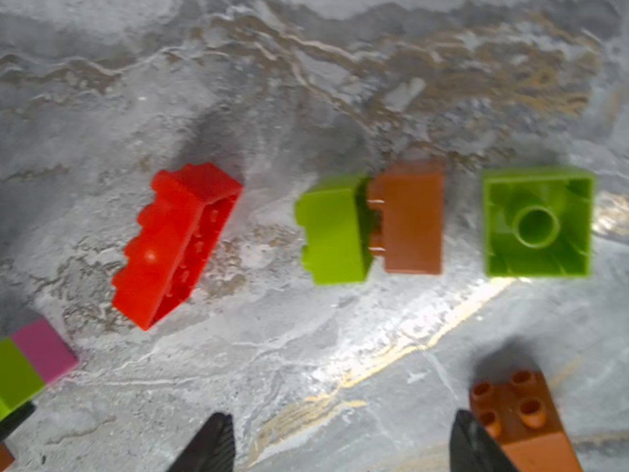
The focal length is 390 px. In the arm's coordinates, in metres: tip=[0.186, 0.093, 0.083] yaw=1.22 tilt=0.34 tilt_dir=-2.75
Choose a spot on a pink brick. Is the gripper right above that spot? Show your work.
Pink brick: pixel (45, 349)
Where the gripper would land: (390, 298)
Gap right in the image: about -0.183 m
Gap up in the image: about -0.042 m
Image right, in the arm's axes = (cos(yaw), sin(yaw)) = (cos(1.22), sin(1.22)) = (0.344, 0.939)
Image up, in the arm's axes = (-sin(yaw), cos(yaw)) = (-0.939, 0.344)
Move = gap right * image right + gap up * image up = -0.183 * (0.344, 0.939) + (-0.042) * (-0.939, 0.344) = (-0.024, -0.186) m
Goal = tip + move = (0.186, 0.093) + (-0.024, -0.186) = (0.162, -0.093) m
Distance to move = sqrt((-0.024)^2 + (-0.186)^2) = 0.188 m
Lined up (within 0.02 m)? 0.188 >= 0.02, so no
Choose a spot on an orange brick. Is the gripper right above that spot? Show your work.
Orange brick: pixel (525, 433)
Where the gripper would land: (390, 298)
Gap right in the image: about 0.052 m
Gap up in the image: about -0.030 m
Image right, in the arm's axes = (cos(yaw), sin(yaw)) = (cos(1.22), sin(1.22)) = (0.344, 0.939)
Image up, in the arm's axes = (-sin(yaw), cos(yaw)) = (-0.939, 0.344)
Move = gap right * image right + gap up * image up = 0.052 * (0.344, 0.939) + (-0.030) * (-0.939, 0.344) = (0.046, 0.039) m
Goal = tip + move = (0.186, 0.093) + (0.046, 0.039) = (0.232, 0.132) m
Distance to move = sqrt(0.046^2 + 0.039^2) = 0.060 m
Lined up (within 0.02 m)? 0.060 >= 0.02, so no
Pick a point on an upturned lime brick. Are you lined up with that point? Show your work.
Upturned lime brick: pixel (536, 221)
Where the gripper would land: (390, 298)
Gap right in the image: about 0.050 m
Gap up in the image: about 0.040 m
Image right, in the arm's axes = (cos(yaw), sin(yaw)) = (cos(1.22), sin(1.22)) = (0.344, 0.939)
Image up, in the arm's axes = (-sin(yaw), cos(yaw)) = (-0.939, 0.344)
Move = gap right * image right + gap up * image up = 0.050 * (0.344, 0.939) + 0.040 * (-0.939, 0.344) = (-0.020, 0.061) m
Goal = tip + move = (0.186, 0.093) + (-0.020, 0.061) = (0.166, 0.154) m
Distance to move = sqrt((-0.020)^2 + 0.061^2) = 0.064 m
Lined up (within 0.02 m)? 0.064 >= 0.02, so no
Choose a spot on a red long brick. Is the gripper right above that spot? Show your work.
Red long brick: pixel (176, 241)
Where the gripper would land: (390, 298)
Gap right in the image: about -0.075 m
Gap up in the image: about 0.029 m
Image right, in the arm's axes = (cos(yaw), sin(yaw)) = (cos(1.22), sin(1.22)) = (0.344, 0.939)
Image up, in the arm's axes = (-sin(yaw), cos(yaw)) = (-0.939, 0.344)
Move = gap right * image right + gap up * image up = -0.075 * (0.344, 0.939) + 0.029 * (-0.939, 0.344) = (-0.053, -0.060) m
Goal = tip + move = (0.186, 0.093) + (-0.053, -0.060) = (0.133, 0.033) m
Distance to move = sqrt((-0.053)^2 + (-0.060)^2) = 0.080 m
Lined up (within 0.02 m)? 0.080 >= 0.02, so no
